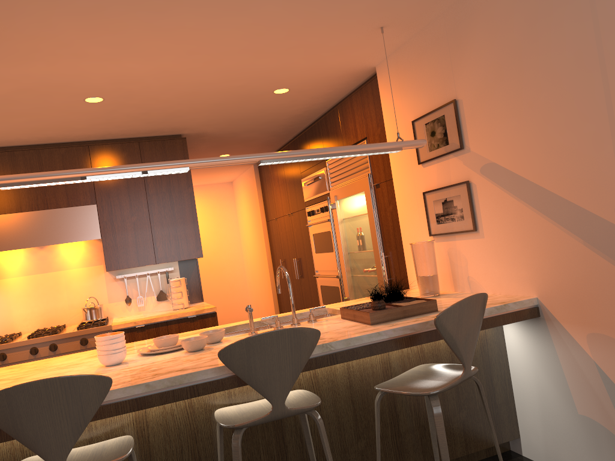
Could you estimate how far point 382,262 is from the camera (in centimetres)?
435

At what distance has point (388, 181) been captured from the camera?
4107 mm

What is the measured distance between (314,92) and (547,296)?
101 inches

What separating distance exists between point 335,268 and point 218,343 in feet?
8.84

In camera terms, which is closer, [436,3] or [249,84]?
[436,3]

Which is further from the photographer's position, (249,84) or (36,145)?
(36,145)

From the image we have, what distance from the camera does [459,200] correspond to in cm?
320

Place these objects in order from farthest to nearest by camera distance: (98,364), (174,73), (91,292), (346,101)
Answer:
(91,292)
(346,101)
(174,73)
(98,364)

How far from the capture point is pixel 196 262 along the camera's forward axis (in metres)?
5.55

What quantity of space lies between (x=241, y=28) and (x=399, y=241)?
196 cm

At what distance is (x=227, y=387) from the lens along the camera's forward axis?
2186 mm

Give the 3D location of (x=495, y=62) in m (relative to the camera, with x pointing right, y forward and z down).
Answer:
(0.98, 2.78, -0.88)

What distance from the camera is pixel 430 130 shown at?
11.1 ft

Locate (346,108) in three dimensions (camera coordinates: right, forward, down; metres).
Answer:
(0.34, 4.64, -1.06)

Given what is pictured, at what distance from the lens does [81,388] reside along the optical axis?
180 centimetres

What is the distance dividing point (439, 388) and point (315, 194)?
3543mm

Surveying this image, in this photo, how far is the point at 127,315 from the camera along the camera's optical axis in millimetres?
5171

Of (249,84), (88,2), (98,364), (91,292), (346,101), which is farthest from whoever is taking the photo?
(91,292)

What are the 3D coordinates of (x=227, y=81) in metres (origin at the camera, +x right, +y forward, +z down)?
(-0.57, 3.81, -1.07)

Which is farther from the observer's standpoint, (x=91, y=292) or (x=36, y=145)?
(x=91, y=292)

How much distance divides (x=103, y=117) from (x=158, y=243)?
1303 mm

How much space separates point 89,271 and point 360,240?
2589mm

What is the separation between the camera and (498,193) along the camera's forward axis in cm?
289
